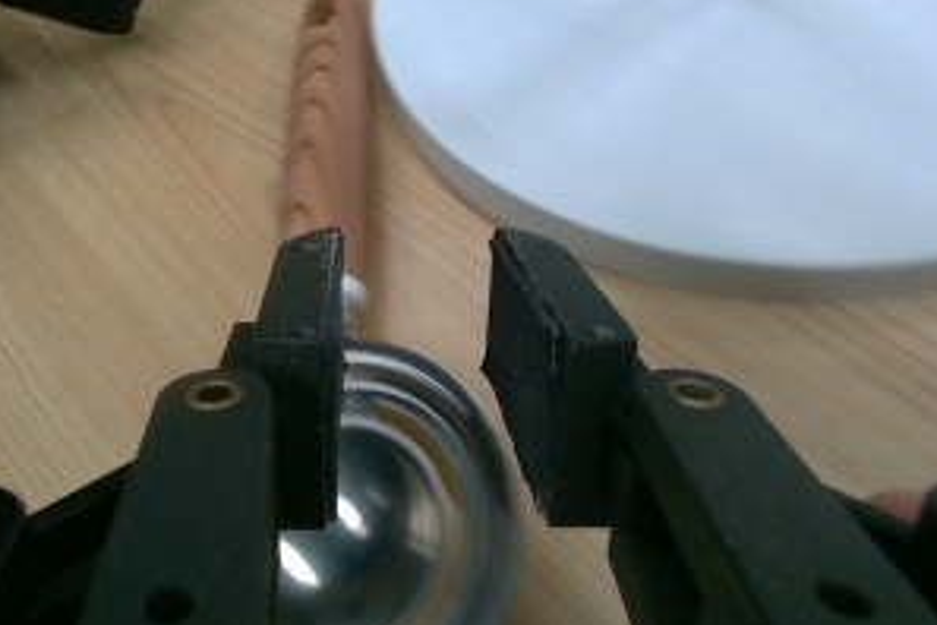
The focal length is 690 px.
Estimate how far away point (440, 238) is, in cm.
16.8
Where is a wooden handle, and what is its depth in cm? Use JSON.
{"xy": [329, 99], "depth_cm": 17.6}
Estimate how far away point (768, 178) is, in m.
0.147
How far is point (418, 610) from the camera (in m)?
0.105
